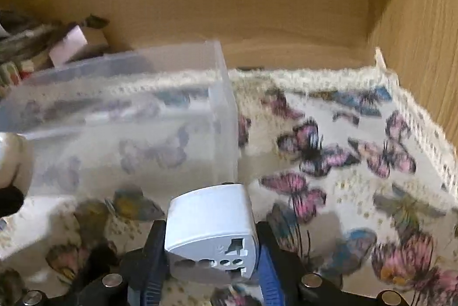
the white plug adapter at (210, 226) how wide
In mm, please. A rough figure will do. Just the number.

35

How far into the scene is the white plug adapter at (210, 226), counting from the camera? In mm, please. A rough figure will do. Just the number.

99

